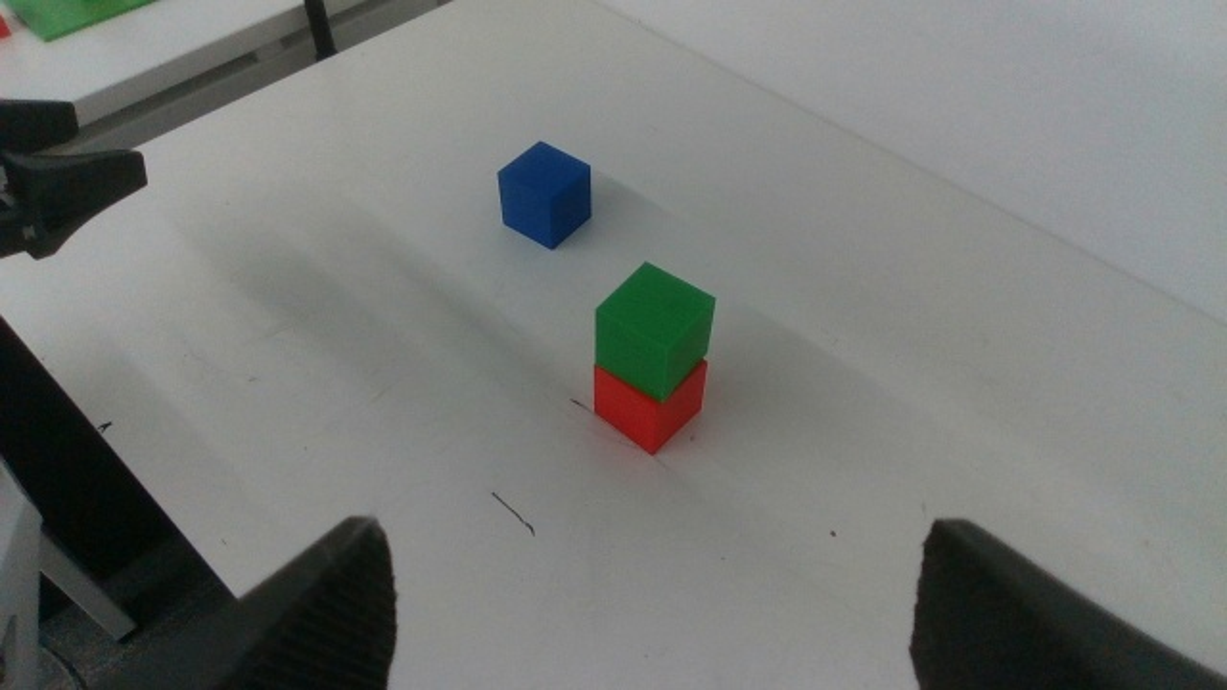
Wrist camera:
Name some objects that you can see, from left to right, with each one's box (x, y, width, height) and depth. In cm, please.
- blue cube: [498, 142, 92, 107], 62.6 cm
- red cube: [594, 360, 113, 94], 52.6 cm
- green cube: [596, 263, 119, 138], 47.8 cm

